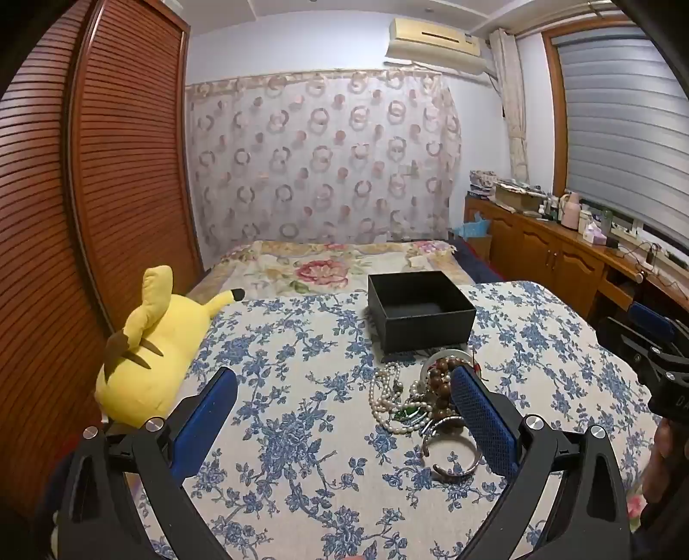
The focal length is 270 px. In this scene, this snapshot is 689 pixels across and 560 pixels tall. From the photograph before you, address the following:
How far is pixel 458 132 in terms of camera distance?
72.09 inches

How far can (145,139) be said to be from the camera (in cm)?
67.7

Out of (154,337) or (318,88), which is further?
(318,88)

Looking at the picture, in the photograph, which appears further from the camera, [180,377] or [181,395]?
[180,377]

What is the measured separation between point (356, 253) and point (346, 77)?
4.986 ft

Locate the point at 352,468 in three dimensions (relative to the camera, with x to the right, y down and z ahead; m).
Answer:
(0.008, 0.159, 0.202)

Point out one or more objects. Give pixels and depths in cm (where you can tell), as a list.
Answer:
- bed [327, 265]: 132.3 cm
- yellow plush toy [150, 357]: 45.0 cm
- slatted wooden wardrobe [107, 172]
- pearl necklace [385, 398]

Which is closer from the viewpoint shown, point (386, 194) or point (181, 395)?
point (181, 395)

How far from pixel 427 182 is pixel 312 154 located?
3.226 feet

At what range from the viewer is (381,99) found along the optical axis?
1.712 meters

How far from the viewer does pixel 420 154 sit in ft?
6.336

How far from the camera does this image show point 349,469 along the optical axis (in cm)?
20.2

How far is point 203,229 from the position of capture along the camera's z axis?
2.070 meters

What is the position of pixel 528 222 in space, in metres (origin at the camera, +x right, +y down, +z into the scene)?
(1.219, -0.467, 1.405)

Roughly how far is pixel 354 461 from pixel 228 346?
0.245 metres

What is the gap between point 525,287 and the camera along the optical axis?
485mm

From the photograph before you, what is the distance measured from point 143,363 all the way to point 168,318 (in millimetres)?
150

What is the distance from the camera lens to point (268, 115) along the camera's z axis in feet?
5.570
